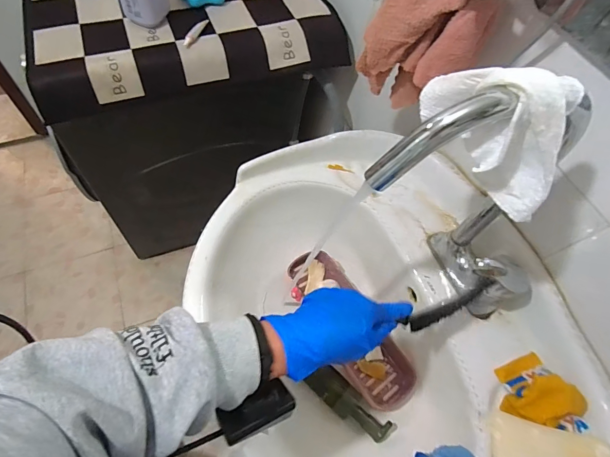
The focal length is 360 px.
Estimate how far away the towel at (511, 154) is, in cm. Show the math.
Endpoints: (419, 97), (583, 97)
Actual size ≈ 13.3 cm
Size in pixels = 583 − 419 = 164 px
Distance = focal length × actual size ÷ size in pixels = 360 × 13.3 ÷ 164 = 29.2 cm
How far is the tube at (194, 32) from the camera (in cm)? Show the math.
Endpoints: (207, 19), (185, 47)
Actual size ≈ 6.7 cm
Size in pixels = √((207 − 185)² + (47 − 19)²) = 36 px
Distance = focal length × actual size ÷ size in pixels = 360 × 6.7 ÷ 36 = 67.0 cm
